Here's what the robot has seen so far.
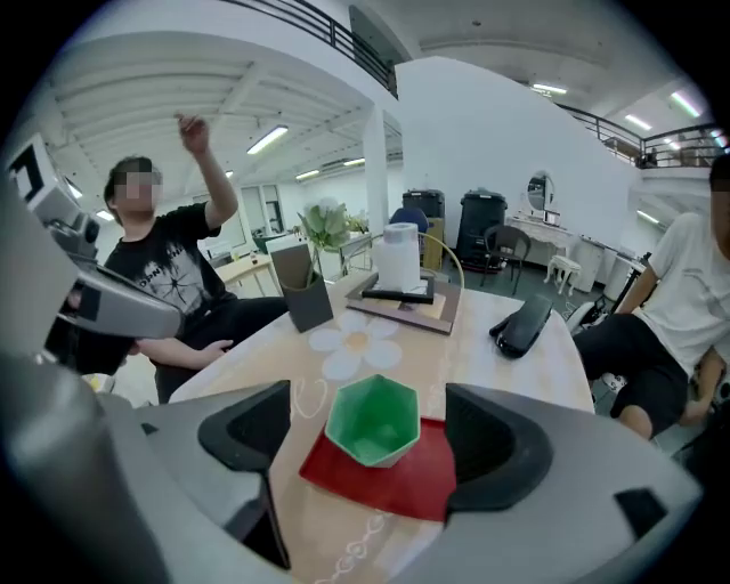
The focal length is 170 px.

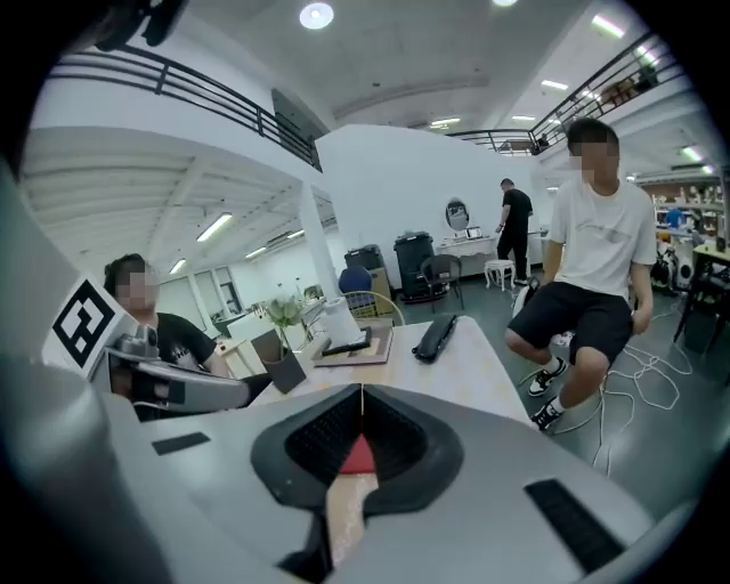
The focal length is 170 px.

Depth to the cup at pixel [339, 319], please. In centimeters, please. 48.0cm
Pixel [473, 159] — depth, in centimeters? 224.5cm
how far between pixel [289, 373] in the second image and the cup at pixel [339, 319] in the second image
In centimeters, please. 20.4cm
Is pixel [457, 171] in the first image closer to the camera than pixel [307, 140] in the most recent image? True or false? true
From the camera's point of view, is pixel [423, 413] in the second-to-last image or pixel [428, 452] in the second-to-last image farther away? pixel [423, 413] in the second-to-last image
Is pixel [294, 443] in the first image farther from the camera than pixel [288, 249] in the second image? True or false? false
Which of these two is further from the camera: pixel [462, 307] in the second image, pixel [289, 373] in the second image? pixel [462, 307] in the second image
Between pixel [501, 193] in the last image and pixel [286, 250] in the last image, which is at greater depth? pixel [286, 250] in the last image
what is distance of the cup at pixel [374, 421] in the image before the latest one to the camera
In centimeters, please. 15.1cm
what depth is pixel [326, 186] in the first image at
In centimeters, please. 413.4cm
